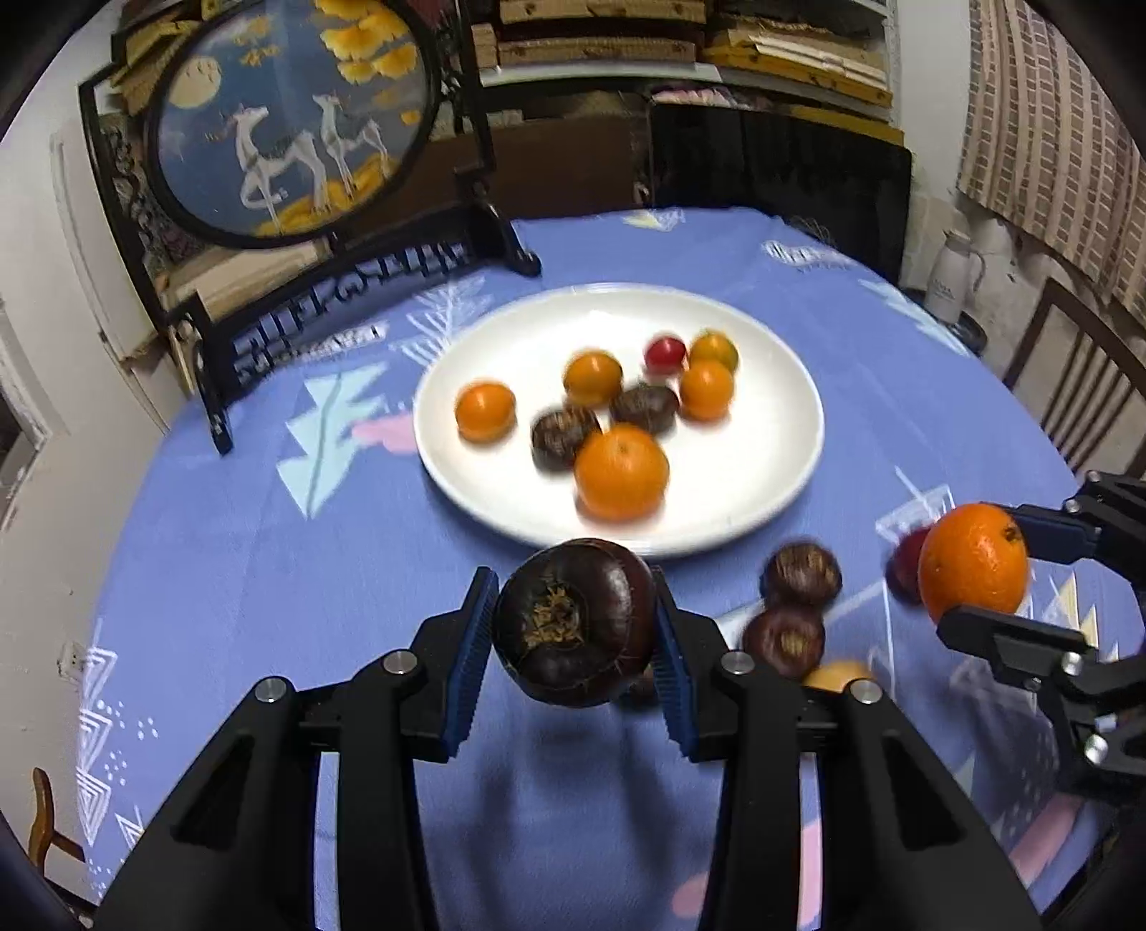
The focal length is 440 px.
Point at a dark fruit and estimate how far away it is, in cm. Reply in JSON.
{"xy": [650, 409], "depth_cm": 25.2}
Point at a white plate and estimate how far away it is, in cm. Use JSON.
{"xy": [742, 470], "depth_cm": 24.2}
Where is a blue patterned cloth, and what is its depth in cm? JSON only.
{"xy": [300, 557], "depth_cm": 23.2}
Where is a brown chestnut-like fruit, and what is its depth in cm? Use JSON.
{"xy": [574, 615], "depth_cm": 9.6}
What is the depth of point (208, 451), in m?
0.32
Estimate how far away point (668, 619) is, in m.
0.09
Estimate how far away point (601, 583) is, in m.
0.10
